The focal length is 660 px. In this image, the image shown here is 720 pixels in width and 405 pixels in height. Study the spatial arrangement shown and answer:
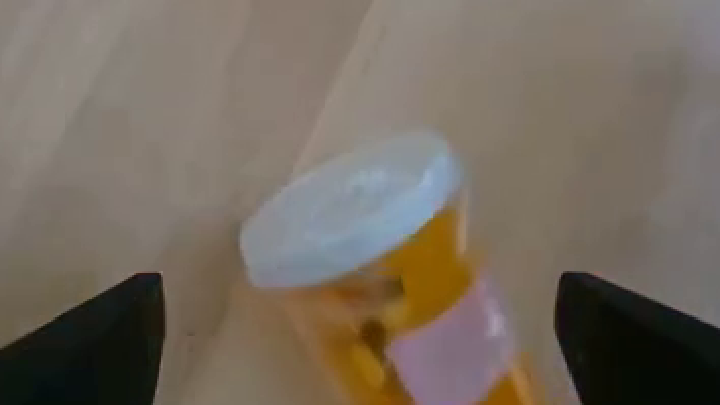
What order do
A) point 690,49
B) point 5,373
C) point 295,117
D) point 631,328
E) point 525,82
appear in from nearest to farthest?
point 5,373, point 631,328, point 295,117, point 525,82, point 690,49

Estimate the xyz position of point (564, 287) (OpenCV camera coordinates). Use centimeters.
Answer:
(3.2, 1.4, 10.9)

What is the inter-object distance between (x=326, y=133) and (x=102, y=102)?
54 millimetres

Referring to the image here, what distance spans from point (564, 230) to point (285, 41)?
0.349 feet

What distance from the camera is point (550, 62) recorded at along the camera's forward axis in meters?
0.207

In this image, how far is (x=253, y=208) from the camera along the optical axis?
0.151 metres

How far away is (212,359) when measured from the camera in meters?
0.145

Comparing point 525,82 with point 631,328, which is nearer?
point 631,328

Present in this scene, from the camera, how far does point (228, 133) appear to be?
14.8 cm

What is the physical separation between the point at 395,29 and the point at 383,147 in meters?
0.040

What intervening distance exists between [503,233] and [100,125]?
0.116m

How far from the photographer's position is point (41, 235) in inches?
4.94

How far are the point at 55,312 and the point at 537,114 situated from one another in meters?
0.146

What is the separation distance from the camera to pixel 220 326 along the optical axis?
14.6cm

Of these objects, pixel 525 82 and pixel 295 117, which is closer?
pixel 295 117

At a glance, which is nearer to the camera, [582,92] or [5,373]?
[5,373]

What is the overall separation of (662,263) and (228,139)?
0.530ft

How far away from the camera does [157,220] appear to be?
0.138m

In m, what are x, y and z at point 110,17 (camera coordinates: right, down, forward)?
(-0.053, -0.039, 0.134)

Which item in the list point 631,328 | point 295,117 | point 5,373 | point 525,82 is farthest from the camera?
point 525,82

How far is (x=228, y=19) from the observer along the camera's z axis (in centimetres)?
14.9

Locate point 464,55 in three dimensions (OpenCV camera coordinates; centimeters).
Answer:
(2.9, -4.1, 18.8)

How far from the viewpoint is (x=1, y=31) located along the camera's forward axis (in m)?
0.122
